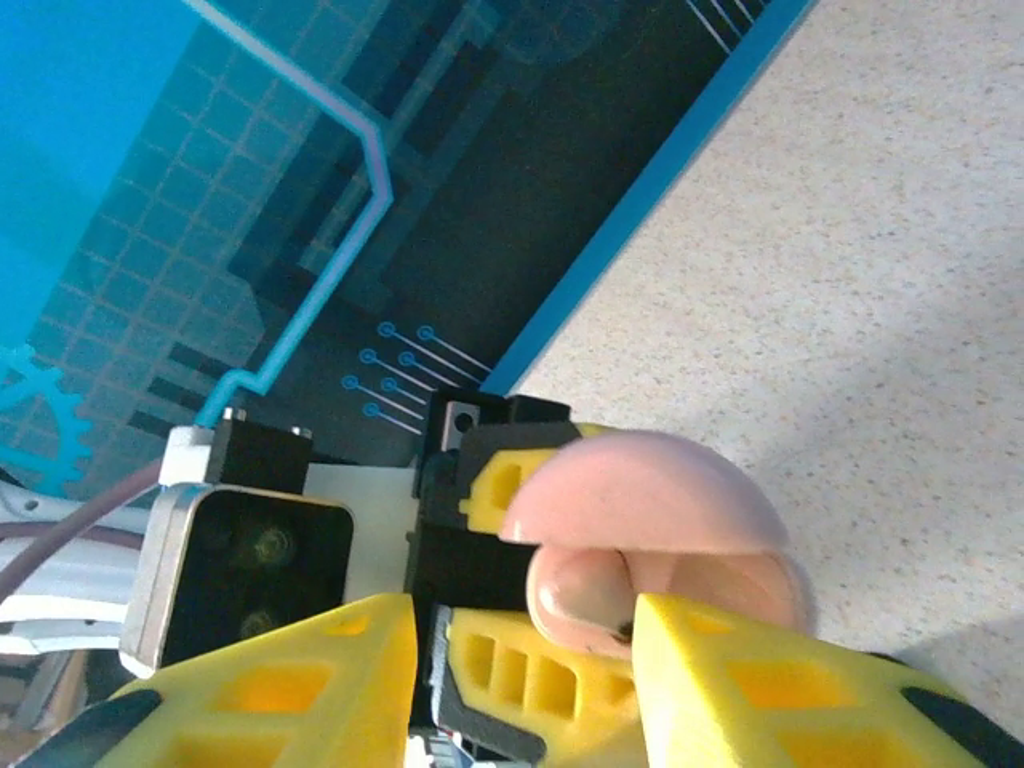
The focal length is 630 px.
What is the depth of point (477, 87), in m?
0.596
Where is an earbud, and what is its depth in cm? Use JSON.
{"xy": [584, 591], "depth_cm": 9.9}
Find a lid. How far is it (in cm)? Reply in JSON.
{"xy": [648, 498], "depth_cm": 9.2}
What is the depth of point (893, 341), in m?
0.386
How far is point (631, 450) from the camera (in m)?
0.095
